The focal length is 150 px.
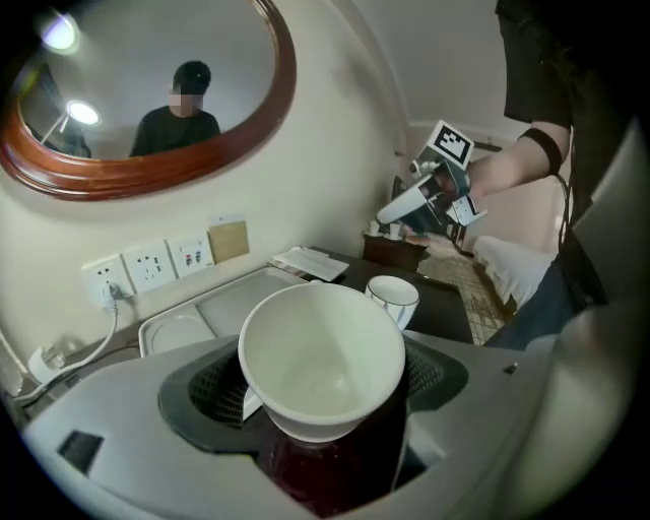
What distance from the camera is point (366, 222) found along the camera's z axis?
120.9cm

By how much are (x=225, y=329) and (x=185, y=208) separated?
10.33 inches

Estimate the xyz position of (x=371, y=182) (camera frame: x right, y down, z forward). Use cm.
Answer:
(37.7, -60.0, 110.9)

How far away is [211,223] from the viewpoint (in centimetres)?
31.2

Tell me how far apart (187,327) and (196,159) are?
31.7cm

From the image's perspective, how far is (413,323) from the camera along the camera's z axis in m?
0.262

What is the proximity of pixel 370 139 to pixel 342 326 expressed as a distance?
4.207 ft

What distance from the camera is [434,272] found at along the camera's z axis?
82.69 inches

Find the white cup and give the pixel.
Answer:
(321, 350)

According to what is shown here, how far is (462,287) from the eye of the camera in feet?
5.729

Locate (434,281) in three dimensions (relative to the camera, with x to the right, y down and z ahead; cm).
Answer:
(34.4, 7.3, 41.4)

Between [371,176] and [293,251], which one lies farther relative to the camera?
[371,176]

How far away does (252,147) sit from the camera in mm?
318

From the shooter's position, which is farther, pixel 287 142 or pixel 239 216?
pixel 287 142

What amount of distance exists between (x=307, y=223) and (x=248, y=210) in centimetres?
26.0

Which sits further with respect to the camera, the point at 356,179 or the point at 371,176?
the point at 371,176

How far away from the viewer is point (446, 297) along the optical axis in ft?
1.119

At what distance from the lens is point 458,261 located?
8.336ft
